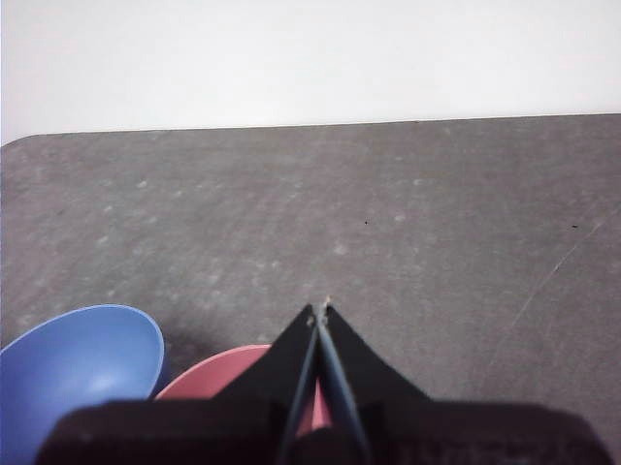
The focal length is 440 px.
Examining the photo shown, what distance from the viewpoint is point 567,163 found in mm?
577

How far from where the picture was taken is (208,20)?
721 millimetres

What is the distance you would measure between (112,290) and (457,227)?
1.310 ft

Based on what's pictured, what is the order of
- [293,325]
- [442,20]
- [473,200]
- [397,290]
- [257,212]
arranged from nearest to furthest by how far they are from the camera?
[293,325]
[397,290]
[473,200]
[257,212]
[442,20]

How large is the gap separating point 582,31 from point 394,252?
44.1 cm

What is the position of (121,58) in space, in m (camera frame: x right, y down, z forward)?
(-0.354, -0.312, 0.793)

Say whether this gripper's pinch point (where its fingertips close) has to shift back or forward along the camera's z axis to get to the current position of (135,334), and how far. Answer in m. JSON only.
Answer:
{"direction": "forward", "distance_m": 0.235}

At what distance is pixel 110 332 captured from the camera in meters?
0.378

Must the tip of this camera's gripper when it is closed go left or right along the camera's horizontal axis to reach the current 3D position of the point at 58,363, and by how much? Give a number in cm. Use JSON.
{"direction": "left", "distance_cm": 21.8}

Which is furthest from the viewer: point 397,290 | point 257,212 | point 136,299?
point 257,212

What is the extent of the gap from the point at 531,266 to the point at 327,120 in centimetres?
46.1

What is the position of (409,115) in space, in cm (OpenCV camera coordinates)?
(15.6, -19.7, 74.6)

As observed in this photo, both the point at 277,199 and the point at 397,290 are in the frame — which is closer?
the point at 397,290

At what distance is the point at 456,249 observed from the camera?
473mm

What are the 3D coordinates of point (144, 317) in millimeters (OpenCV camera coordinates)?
(-140, 69, 352)

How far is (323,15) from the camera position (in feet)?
2.230

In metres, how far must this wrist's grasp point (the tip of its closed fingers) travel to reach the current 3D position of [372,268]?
0.340

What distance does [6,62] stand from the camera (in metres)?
0.849

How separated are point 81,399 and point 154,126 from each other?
2.028 ft

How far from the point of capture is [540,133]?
0.652 meters

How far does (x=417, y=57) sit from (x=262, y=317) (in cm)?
48.6

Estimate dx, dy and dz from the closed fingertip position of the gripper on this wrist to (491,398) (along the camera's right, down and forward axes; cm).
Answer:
(13.2, 10.2, 20.2)

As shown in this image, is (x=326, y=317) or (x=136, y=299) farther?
(x=136, y=299)

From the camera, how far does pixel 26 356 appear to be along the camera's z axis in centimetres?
35.4

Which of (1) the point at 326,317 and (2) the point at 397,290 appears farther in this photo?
(2) the point at 397,290

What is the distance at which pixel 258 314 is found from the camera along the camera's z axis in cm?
43.8

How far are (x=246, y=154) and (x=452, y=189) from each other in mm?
344
